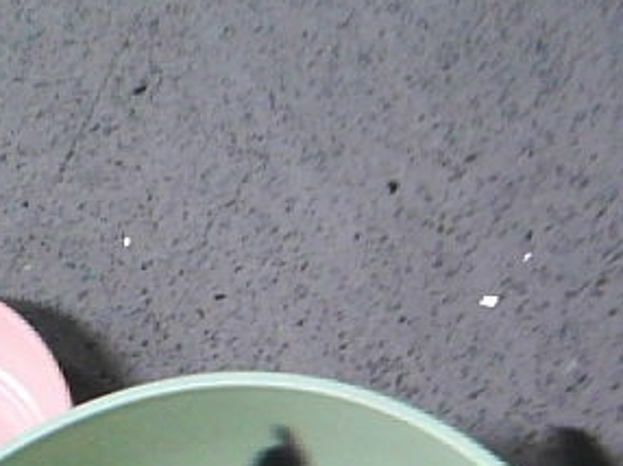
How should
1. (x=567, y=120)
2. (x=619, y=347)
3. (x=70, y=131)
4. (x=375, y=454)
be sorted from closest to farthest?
(x=375, y=454) → (x=619, y=347) → (x=567, y=120) → (x=70, y=131)

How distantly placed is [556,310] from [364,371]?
63 mm

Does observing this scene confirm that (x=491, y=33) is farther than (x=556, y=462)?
Yes

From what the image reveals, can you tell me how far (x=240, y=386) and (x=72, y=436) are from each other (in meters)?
0.040

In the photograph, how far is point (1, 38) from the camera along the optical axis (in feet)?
1.622

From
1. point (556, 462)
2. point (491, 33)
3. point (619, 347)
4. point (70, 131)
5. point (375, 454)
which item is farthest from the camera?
point (70, 131)

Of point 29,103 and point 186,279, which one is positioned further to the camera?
point 29,103

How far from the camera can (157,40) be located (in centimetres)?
45.6

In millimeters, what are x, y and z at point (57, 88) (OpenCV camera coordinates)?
(-106, -61, 461)

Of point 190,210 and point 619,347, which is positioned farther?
point 190,210

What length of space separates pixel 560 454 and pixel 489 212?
0.250 meters

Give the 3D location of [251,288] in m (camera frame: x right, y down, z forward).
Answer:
(-0.020, 0.019, 0.366)

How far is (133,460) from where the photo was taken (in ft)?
0.804

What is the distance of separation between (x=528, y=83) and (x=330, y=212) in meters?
0.084

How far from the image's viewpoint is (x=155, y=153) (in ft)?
1.375

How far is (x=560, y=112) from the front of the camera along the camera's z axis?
0.363 meters

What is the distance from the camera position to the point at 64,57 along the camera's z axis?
471 mm

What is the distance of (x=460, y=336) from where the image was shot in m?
0.328

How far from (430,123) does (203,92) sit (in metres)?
0.100

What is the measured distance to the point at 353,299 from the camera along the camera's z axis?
0.350m

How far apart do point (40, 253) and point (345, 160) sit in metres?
0.121

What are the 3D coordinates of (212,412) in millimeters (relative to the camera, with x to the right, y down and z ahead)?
(-21, 39, 235)

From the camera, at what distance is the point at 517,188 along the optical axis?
351 mm
